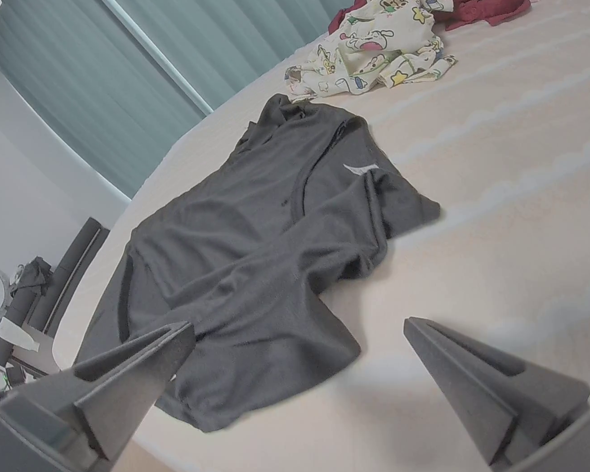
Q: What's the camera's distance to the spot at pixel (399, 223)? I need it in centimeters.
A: Approximately 14.7 cm.
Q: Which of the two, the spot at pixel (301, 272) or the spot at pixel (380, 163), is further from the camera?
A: It's the spot at pixel (380, 163).
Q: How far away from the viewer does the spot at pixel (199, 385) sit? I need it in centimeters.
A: 15.9 cm or so.
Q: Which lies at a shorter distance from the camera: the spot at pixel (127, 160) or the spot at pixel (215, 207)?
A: the spot at pixel (215, 207)
